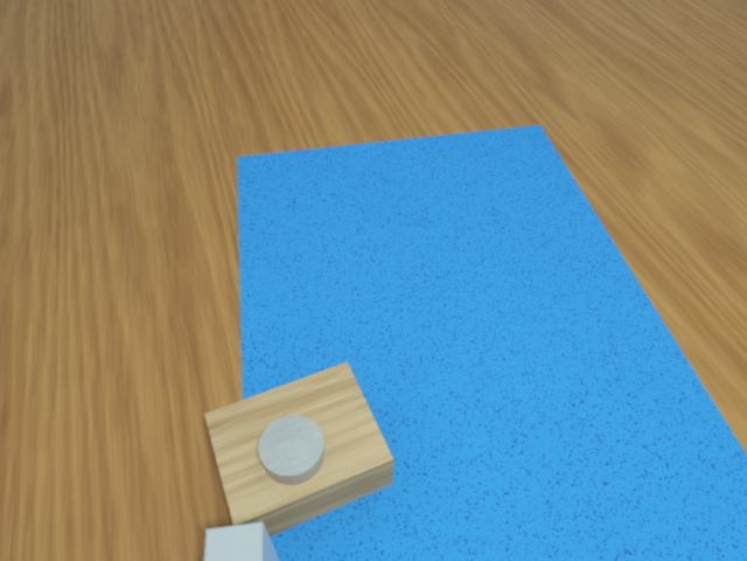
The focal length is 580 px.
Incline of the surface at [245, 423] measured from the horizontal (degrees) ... 0°
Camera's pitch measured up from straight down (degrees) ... 41°
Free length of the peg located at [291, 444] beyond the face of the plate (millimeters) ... 10 mm
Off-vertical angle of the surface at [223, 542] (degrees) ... 90°
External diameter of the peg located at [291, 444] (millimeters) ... 27 mm
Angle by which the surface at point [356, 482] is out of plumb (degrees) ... 0°
